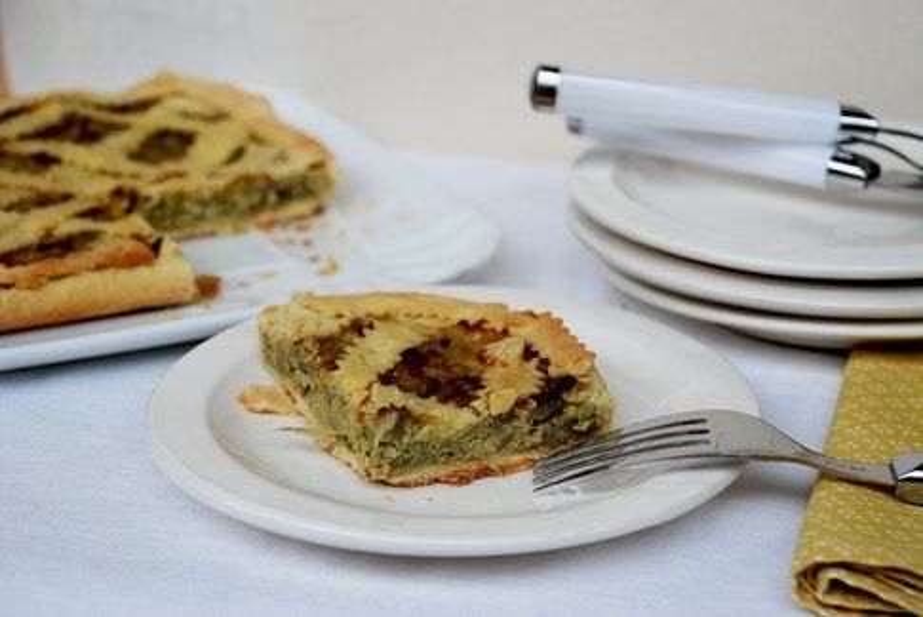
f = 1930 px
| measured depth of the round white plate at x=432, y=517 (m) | 0.551 |
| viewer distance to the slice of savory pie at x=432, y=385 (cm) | 59.3 |
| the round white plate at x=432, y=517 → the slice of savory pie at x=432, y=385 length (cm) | 5.5 |
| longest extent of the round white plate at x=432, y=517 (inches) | 7.0 |
